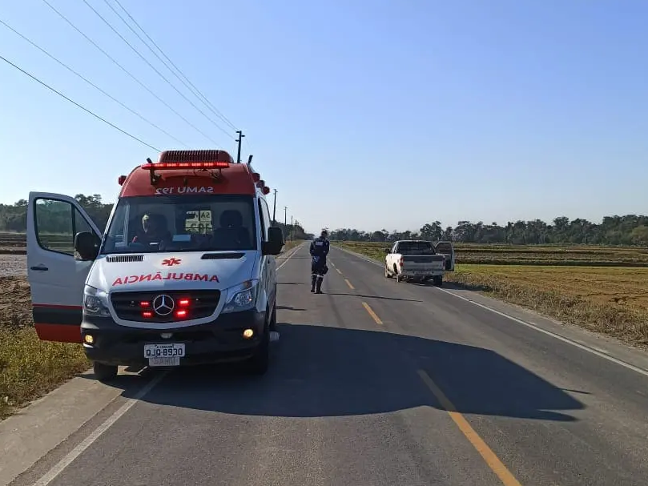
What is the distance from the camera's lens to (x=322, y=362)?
9.11 meters

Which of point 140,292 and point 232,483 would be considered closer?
point 232,483

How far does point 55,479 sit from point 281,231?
4879 mm

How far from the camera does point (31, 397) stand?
282 inches

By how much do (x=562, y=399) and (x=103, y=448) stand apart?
510 cm

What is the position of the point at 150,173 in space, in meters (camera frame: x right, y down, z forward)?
(-2.44, -0.98, 8.88)

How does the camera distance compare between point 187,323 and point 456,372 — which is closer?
point 187,323

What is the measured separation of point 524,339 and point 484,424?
638cm

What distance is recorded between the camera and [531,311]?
1795 centimetres

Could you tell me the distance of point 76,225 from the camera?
345 inches

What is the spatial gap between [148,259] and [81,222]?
1759 millimetres

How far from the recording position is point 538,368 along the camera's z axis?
30.4ft

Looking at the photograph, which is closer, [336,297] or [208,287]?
[208,287]

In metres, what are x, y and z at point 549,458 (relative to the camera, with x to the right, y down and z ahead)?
(1.87, 1.79, 5.27)

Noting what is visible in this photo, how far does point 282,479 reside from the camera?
15.3 ft

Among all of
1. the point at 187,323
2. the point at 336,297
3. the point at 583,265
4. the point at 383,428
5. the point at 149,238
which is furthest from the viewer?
the point at 583,265

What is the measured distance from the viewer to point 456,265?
162 feet

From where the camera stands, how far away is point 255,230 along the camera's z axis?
28.3 feet

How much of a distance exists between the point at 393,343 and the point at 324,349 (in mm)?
1409

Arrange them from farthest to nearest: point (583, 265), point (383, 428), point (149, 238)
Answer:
point (583, 265)
point (149, 238)
point (383, 428)

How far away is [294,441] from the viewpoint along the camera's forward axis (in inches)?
218

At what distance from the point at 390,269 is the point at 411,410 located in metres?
22.5

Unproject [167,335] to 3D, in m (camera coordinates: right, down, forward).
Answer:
(-1.75, 1.04, 7.04)
